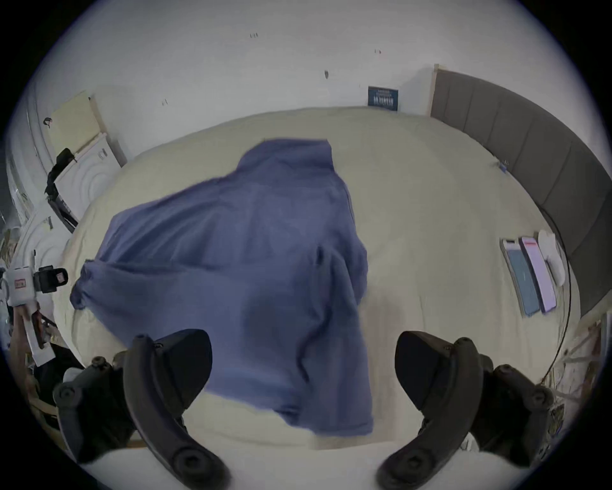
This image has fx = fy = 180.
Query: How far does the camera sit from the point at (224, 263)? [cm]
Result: It's about 24.3 cm away.
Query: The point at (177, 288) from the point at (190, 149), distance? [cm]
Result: Around 58.8 cm.
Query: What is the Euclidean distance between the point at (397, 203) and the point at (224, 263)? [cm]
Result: The distance is about 27.9 cm.
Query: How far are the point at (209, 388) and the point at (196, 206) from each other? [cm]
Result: Close to 30.4 cm.
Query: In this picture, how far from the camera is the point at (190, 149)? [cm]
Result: Somewhere near 53.7 cm.
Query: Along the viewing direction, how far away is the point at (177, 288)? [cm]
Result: Estimated at 22.2 cm.
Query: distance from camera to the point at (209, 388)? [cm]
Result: About 14.3 cm from the camera.
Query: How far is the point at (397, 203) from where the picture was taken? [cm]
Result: About 25.8 cm.
